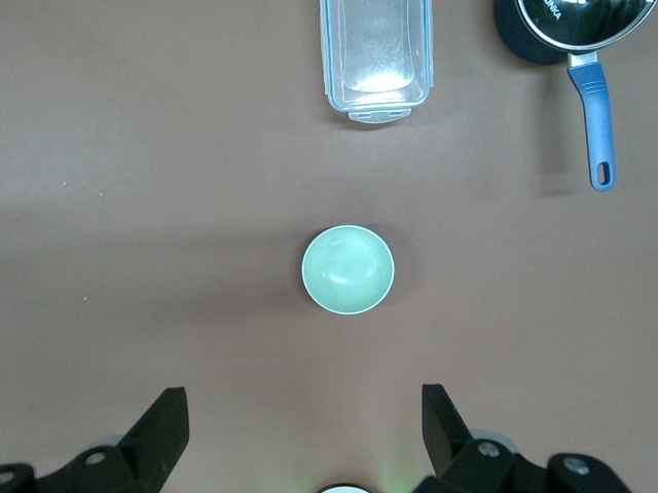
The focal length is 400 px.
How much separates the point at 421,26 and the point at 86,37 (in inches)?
18.85

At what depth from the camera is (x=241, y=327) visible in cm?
64.7

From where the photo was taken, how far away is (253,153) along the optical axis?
596 millimetres

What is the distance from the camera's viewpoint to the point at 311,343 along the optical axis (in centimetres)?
64.8

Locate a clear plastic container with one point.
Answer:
(376, 57)

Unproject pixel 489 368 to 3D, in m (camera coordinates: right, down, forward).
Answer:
(0.257, 0.195, 0.643)

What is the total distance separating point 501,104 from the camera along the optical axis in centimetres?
57.0

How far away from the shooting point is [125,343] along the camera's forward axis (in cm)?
65.7

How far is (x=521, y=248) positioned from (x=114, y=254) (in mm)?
639

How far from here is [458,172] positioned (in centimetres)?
59.1

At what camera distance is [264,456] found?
2.249ft

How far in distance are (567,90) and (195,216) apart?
1.892ft

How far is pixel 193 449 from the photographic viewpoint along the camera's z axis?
0.688 meters

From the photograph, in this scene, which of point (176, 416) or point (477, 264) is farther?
point (477, 264)

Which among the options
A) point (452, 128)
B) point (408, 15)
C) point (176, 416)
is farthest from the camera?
point (452, 128)

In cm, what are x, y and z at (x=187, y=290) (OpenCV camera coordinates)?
(-23.2, 6.8, 63.9)

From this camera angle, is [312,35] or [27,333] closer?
[312,35]

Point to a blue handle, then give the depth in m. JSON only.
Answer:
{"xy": [596, 118], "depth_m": 0.505}

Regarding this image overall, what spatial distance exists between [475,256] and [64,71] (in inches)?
26.67
